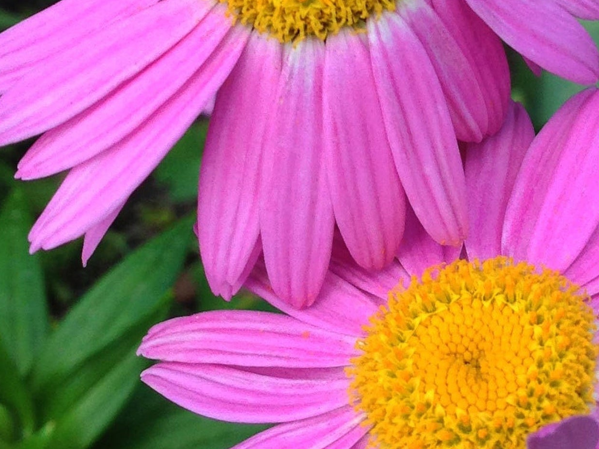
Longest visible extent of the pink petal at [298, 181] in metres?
about 0.019 metres

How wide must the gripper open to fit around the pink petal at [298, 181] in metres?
about 0.005 metres

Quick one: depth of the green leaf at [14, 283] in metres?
about 0.180 metres

